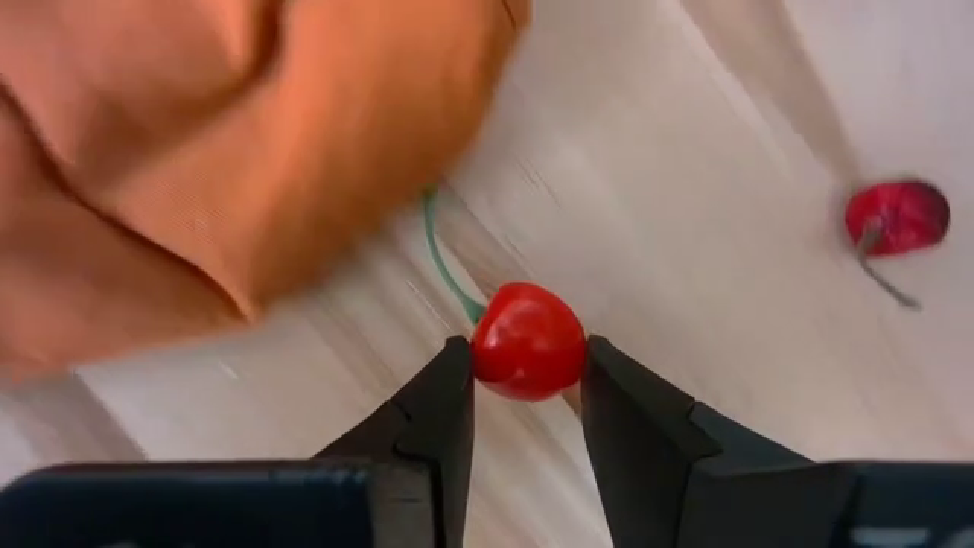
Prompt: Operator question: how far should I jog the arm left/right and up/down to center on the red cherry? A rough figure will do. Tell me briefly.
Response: Just 0 centimeters left and 1 centimeter up.

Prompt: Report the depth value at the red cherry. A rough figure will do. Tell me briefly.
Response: Maybe 10 centimeters.

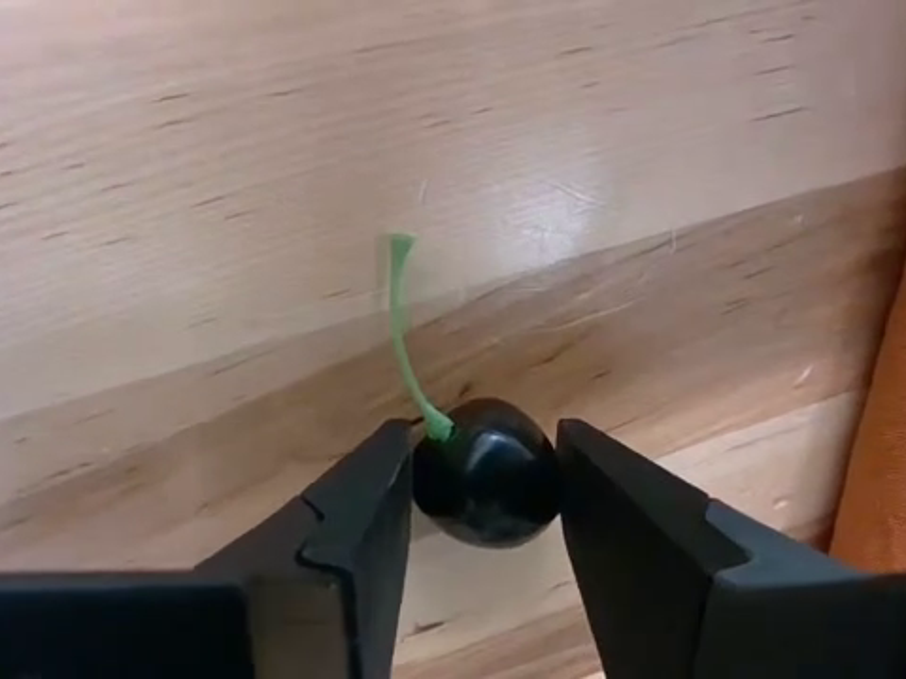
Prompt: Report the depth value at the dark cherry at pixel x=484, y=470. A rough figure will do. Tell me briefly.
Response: Maybe 10 centimeters.

